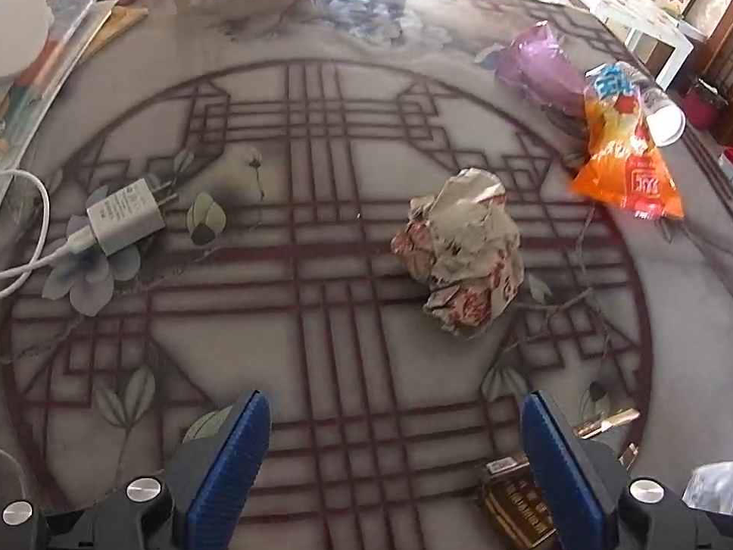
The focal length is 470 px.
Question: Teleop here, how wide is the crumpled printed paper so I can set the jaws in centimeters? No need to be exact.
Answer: 6

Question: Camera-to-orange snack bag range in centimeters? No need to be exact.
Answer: 32

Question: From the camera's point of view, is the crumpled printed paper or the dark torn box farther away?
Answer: crumpled printed paper

